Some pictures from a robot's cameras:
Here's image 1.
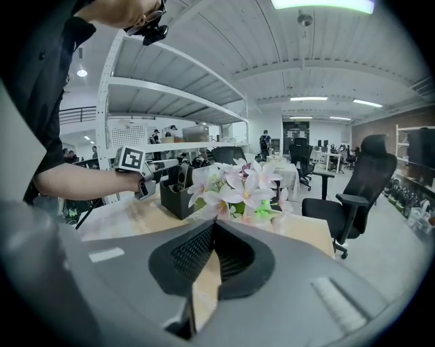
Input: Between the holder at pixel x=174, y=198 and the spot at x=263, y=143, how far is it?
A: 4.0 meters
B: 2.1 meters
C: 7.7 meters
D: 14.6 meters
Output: A
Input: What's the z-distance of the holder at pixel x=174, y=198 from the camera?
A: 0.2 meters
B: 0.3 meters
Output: B
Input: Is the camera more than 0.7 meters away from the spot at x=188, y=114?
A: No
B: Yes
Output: B
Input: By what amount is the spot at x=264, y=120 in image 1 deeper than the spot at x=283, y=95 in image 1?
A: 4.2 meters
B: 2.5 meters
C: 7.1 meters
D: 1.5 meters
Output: D
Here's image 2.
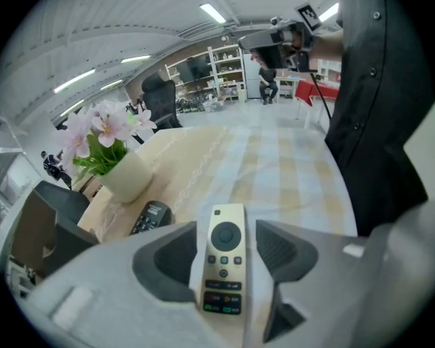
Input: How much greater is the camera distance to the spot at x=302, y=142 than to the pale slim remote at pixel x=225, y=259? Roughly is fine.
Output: 0.1 meters
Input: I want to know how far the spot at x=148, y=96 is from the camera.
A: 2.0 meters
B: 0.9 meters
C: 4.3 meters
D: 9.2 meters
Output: B
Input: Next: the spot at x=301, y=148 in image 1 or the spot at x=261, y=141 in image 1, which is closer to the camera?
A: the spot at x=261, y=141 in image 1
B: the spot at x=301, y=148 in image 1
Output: B
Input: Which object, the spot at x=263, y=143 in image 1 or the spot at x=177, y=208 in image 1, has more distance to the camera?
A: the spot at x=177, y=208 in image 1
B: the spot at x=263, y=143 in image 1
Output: B
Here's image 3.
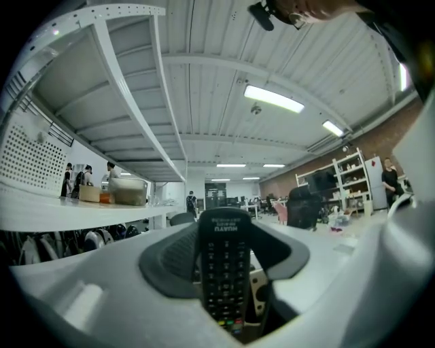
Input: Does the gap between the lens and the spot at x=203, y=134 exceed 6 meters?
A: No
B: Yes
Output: A
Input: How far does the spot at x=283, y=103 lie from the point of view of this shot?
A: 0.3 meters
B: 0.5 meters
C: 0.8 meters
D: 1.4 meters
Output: D
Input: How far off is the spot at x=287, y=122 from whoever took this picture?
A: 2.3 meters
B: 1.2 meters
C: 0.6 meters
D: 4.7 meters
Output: A
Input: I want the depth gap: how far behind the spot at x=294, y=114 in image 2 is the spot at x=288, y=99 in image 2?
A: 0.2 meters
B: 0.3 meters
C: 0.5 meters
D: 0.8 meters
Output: D
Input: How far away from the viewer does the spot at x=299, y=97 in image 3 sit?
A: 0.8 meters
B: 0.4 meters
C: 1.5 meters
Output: C
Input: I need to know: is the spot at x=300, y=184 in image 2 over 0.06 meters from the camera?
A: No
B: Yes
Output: B
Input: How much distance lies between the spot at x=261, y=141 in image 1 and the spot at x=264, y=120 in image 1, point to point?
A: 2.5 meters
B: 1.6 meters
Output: B
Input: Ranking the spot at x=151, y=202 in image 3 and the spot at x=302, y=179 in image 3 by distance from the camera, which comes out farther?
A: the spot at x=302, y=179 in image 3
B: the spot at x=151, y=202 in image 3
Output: A
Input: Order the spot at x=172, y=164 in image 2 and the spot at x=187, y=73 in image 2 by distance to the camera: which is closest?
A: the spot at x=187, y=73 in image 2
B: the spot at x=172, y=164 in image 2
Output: B
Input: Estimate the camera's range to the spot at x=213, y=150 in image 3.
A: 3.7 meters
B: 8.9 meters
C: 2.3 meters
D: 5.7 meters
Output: A
